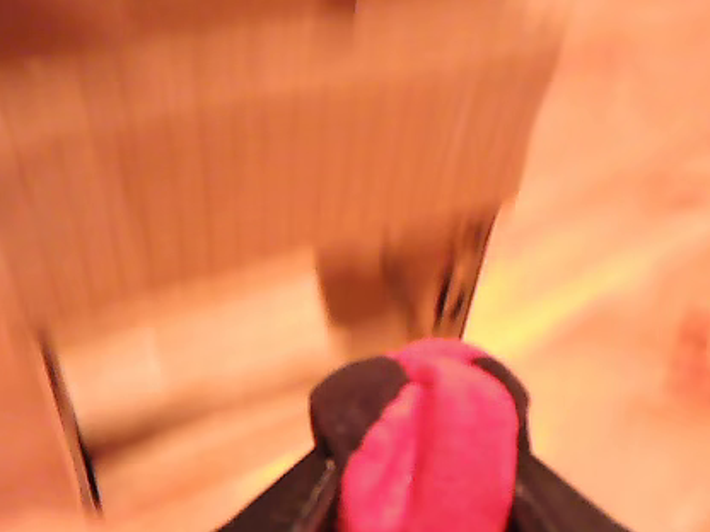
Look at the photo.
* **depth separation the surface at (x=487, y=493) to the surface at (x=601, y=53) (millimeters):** 584
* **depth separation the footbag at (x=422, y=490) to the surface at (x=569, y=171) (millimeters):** 446
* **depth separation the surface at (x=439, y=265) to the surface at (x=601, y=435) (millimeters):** 117
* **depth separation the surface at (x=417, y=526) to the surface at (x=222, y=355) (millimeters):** 143
